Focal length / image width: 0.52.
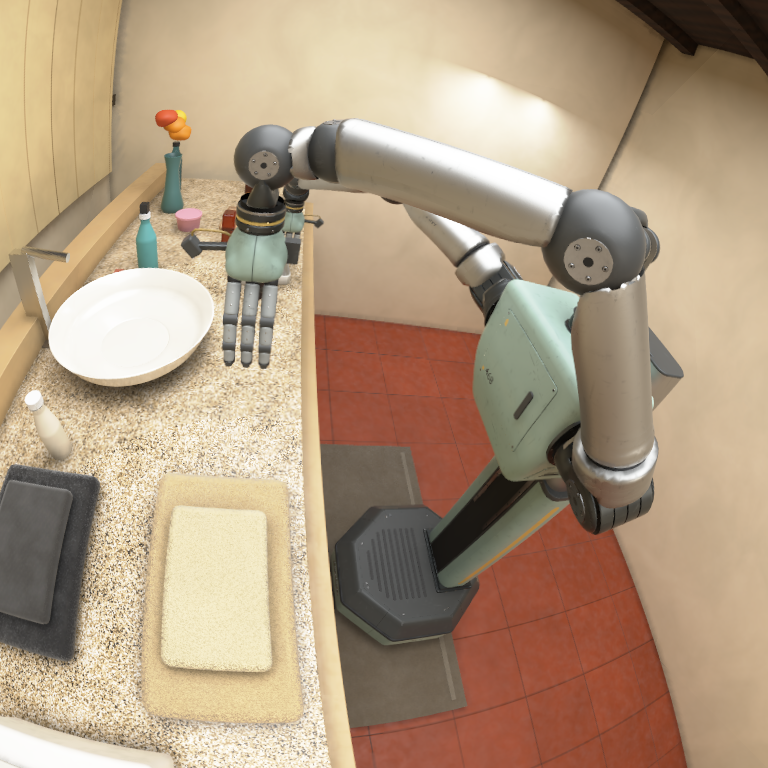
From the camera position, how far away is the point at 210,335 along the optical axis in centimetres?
93.8

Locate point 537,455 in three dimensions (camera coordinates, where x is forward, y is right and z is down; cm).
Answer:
(56.6, 23.3, 10.8)

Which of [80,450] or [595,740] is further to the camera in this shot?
[595,740]

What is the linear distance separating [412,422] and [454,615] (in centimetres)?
109.3

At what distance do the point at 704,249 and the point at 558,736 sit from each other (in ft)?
7.552

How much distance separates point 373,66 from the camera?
1490 millimetres

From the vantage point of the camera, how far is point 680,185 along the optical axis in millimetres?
1509

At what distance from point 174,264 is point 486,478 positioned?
3.766 ft

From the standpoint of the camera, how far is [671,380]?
561 mm

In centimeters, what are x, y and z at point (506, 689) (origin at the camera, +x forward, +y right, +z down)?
(121.7, 49.2, 122.7)

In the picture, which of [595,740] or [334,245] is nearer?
[595,740]

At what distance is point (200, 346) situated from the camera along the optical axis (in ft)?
2.963

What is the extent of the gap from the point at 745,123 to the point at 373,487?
256.0 centimetres

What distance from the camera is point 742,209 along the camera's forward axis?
1.174 m

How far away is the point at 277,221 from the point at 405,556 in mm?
1208

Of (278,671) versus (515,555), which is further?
(515,555)

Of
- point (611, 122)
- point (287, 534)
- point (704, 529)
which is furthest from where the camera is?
point (611, 122)

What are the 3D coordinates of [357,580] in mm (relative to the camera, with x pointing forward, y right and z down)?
(1212, -88, 653)

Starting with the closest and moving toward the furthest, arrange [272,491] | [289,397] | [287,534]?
1. [287,534]
2. [272,491]
3. [289,397]

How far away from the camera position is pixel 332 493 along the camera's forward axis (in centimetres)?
167.0

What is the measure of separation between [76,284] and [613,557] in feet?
8.642

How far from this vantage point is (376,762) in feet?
3.078

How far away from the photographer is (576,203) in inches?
10.95
